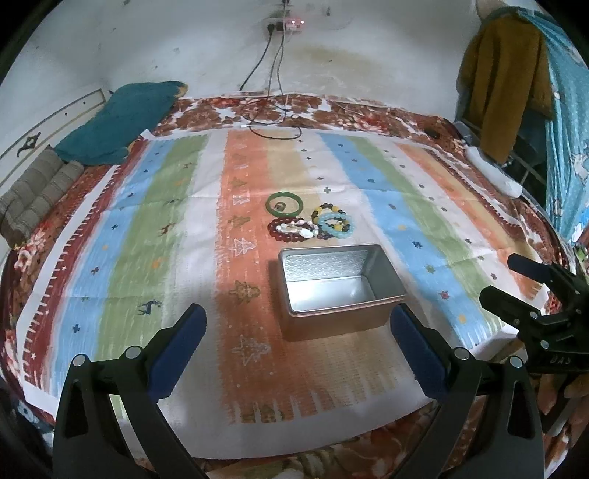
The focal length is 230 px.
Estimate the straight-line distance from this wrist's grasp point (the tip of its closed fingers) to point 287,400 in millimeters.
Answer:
143

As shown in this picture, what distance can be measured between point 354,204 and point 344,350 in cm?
30.9

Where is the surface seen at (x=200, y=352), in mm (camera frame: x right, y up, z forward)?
(-111, -125, 220)

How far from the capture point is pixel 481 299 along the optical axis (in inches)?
4.69

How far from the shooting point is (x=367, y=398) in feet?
0.653

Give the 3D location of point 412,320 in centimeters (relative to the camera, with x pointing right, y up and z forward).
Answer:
(5.2, -3.5, 8.9)

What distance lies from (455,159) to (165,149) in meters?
1.244

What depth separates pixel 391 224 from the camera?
437 millimetres

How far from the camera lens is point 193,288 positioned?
28.1 centimetres

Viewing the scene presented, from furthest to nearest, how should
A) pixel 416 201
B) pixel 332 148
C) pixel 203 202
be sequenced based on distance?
pixel 332 148, pixel 416 201, pixel 203 202

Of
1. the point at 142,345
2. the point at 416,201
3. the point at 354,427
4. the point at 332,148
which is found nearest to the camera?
the point at 354,427

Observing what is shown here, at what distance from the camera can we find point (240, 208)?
0.415 metres

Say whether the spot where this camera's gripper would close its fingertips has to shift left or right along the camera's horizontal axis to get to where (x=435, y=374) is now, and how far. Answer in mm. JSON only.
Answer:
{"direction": "right", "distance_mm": 50}

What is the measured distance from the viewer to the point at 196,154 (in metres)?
0.554

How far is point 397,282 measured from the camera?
0.259 metres

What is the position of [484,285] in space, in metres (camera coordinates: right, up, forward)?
(0.382, -0.087, 0.344)

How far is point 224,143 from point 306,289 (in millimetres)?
530

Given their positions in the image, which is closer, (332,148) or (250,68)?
(332,148)

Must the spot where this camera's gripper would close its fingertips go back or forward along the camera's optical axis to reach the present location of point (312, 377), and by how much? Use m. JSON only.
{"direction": "forward", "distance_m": 0.087}

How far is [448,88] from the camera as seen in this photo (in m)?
0.923

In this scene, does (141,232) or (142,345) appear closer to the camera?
(142,345)

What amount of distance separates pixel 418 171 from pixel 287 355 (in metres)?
0.700

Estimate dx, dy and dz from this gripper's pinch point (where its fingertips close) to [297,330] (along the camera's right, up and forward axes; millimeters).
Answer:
(-1, -60, 103)

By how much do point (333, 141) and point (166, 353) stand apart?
0.767m

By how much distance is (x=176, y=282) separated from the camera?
28.4cm

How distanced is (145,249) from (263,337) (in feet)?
0.814

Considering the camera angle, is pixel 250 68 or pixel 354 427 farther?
pixel 250 68
